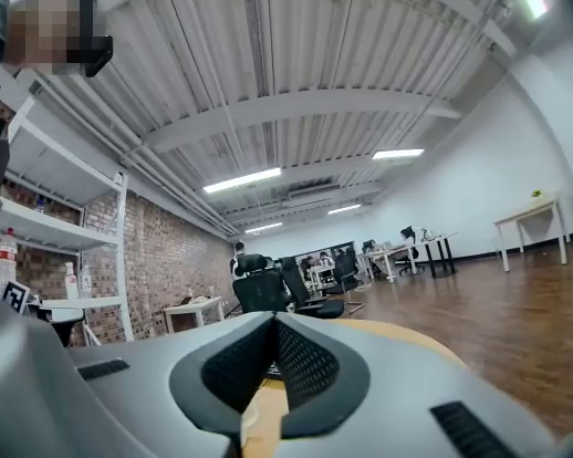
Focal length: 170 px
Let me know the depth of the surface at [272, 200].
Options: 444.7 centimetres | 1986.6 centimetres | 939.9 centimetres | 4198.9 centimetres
444.7 centimetres
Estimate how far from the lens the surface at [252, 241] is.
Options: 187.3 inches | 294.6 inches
187.3 inches
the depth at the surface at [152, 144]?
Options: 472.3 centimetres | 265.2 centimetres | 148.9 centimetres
148.9 centimetres
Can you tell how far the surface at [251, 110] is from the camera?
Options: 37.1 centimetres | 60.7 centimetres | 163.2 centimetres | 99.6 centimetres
163.2 centimetres
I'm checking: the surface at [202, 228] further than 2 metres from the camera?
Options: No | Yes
Yes
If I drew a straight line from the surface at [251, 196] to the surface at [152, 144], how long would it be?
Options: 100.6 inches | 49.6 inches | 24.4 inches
100.6 inches
